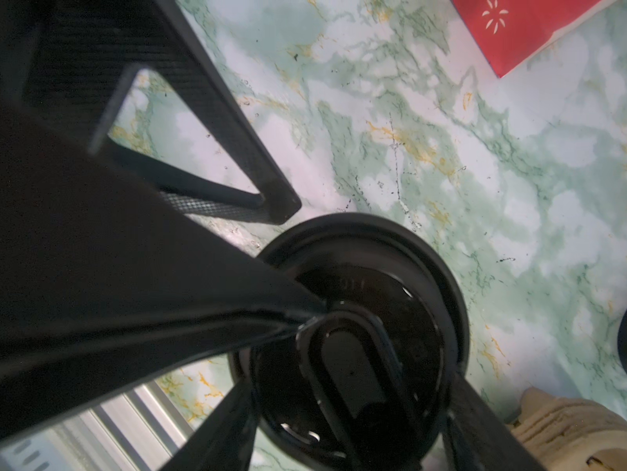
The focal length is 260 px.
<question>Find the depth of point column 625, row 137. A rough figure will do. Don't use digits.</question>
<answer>one hundred sixty-six millimetres</answer>
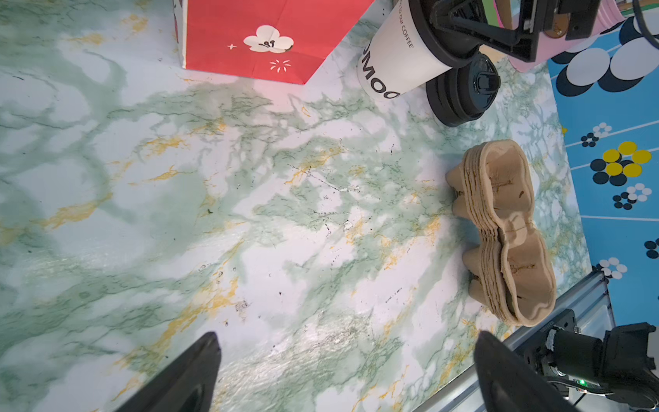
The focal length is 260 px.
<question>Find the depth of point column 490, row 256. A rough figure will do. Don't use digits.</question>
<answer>three hundred five millimetres</answer>
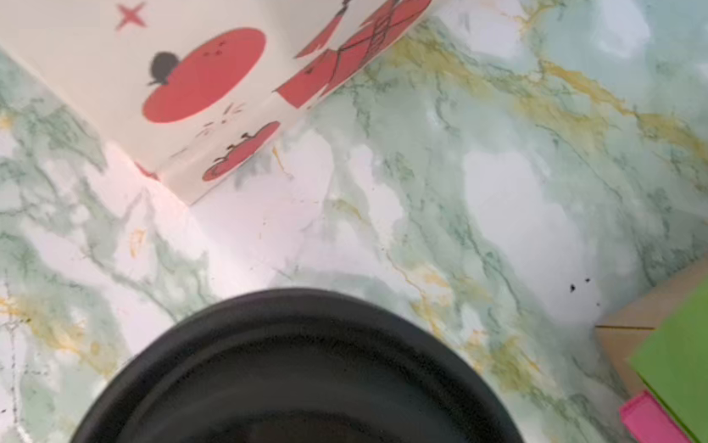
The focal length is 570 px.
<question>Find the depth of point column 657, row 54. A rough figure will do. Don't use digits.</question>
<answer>two hundred seventy-eight millimetres</answer>
